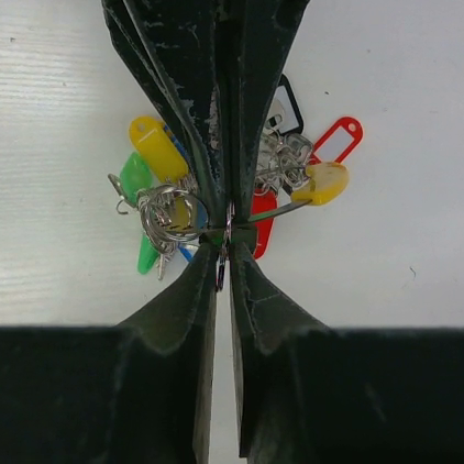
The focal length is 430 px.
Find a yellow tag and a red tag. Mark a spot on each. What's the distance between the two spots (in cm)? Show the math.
Yellow tag: at (152, 142), depth ≈ 25.3 cm
Red tag: at (340, 140), depth ≈ 30.4 cm
Offset across the image ≈ 12.4 cm
Depth offset = 30.4 − 25.3 = 5.1 cm
Total distance = √(offset across the image² + depth offset²) = √(12.4² + 5.1²) = 13.4 cm
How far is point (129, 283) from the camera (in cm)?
26.9
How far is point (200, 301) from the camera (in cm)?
9.4
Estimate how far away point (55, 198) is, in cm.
25.6
